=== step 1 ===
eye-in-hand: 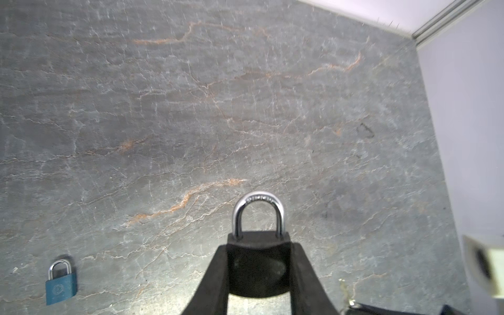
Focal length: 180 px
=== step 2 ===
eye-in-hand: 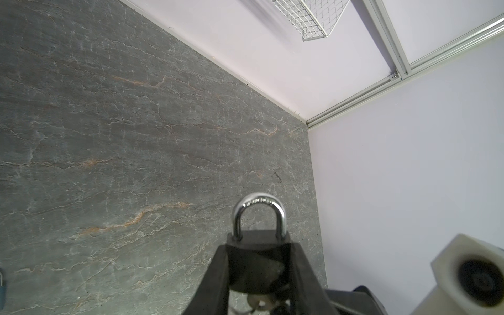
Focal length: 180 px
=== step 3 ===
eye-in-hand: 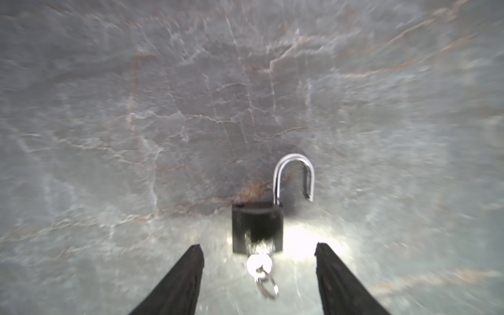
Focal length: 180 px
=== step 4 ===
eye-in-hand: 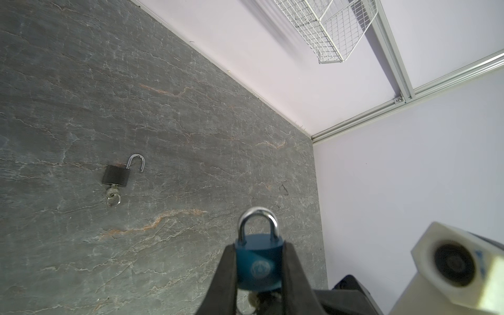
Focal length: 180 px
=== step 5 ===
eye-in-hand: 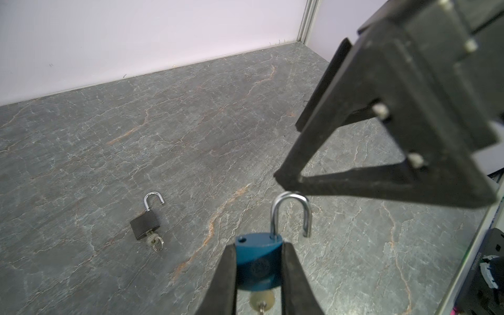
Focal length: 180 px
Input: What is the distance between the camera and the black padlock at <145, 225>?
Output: 263 mm
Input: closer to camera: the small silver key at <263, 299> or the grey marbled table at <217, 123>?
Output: the small silver key
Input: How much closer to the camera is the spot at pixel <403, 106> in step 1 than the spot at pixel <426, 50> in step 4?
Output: 68 mm
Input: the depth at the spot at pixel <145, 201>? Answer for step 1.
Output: 253 mm
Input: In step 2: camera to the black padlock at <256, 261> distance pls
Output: 84 mm
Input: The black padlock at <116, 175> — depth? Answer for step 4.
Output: 287 mm
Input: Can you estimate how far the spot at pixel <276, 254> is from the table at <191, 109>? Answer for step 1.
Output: 271 mm
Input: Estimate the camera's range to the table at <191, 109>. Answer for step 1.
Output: 299 mm
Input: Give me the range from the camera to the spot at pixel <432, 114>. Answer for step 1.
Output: 477 mm
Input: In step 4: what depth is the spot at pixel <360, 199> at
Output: 669 mm
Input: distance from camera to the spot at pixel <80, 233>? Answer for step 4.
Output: 250 mm
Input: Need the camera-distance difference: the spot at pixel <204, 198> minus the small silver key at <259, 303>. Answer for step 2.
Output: 300 mm
